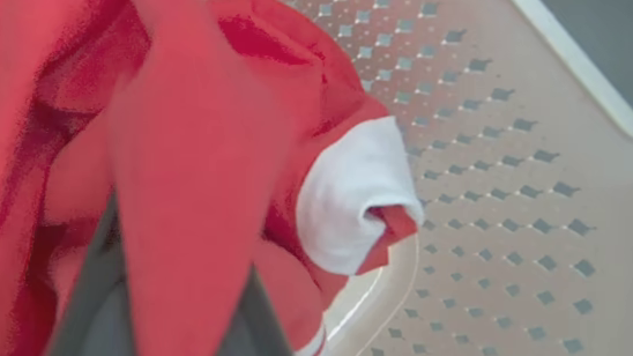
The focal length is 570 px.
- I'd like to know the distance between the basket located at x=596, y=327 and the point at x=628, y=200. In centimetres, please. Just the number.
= 4.0
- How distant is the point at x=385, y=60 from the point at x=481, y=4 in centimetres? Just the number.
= 5.1
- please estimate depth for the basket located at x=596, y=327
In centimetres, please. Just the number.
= 19.4
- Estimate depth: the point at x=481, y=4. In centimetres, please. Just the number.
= 18.4
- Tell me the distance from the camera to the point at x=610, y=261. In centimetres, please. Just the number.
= 19.5
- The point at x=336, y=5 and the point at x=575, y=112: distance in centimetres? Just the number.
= 8.9
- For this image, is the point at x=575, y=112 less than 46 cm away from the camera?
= Yes
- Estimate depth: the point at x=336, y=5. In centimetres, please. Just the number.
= 22.2
